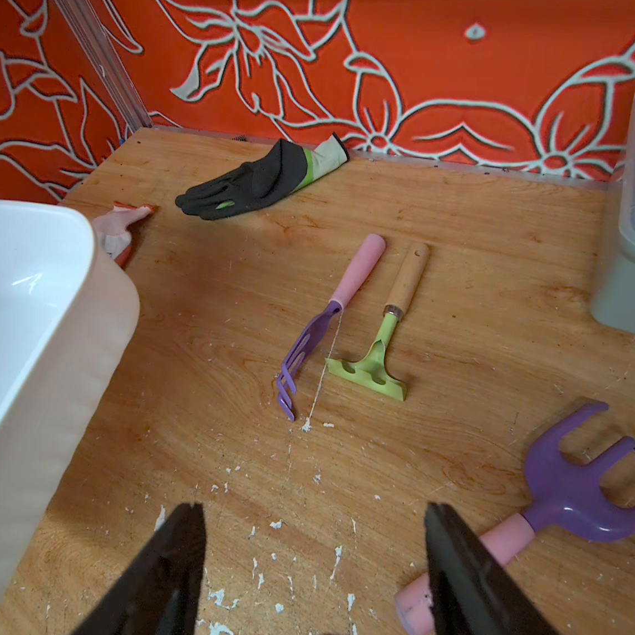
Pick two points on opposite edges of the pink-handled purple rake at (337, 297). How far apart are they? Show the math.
Real span ≈ 20.4 cm
Endpoints: (280, 406), (371, 234)
Apparent span = √((371 - 280)² + (406 - 234)²) = 195 px
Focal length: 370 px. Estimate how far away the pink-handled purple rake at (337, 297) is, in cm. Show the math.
Depth = focal length · real span / apparent span = 370 · 20.4 / 195 = 38.7 cm
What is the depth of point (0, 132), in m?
0.565
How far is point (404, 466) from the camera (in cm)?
30.4
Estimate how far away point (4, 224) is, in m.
0.264
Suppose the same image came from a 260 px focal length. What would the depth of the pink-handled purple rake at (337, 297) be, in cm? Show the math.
Depth = focal length · real span / apparent span = 260 · 20.4 / 195 = 27.2 cm
